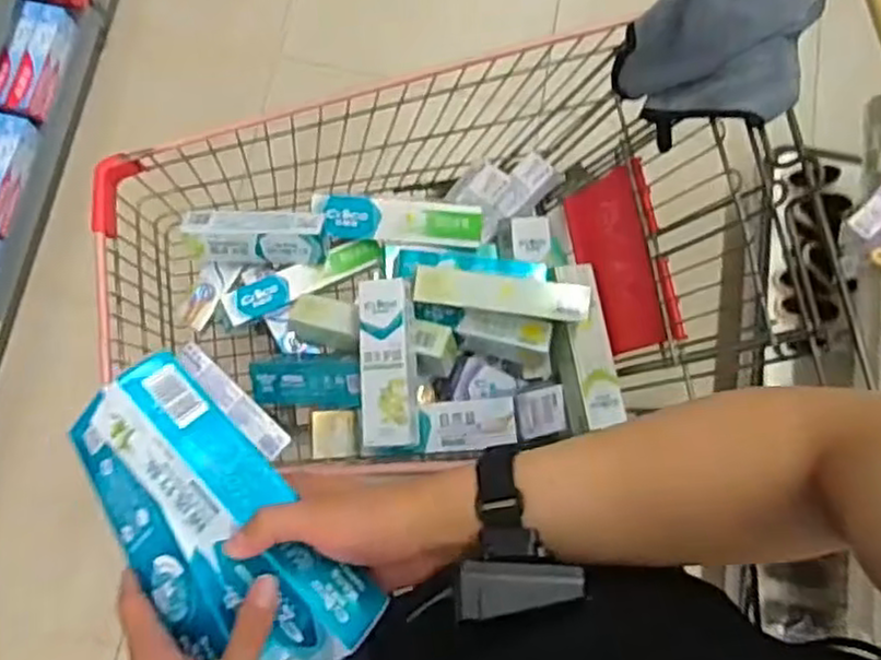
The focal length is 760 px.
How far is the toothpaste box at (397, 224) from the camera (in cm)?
99.9
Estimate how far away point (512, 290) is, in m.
0.878
